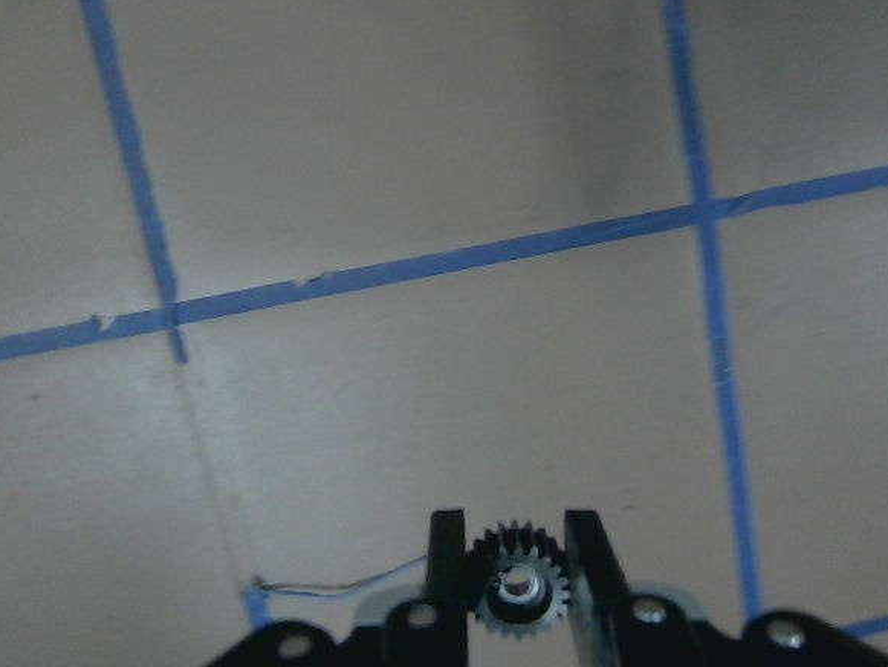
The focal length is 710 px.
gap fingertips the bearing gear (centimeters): 1.1
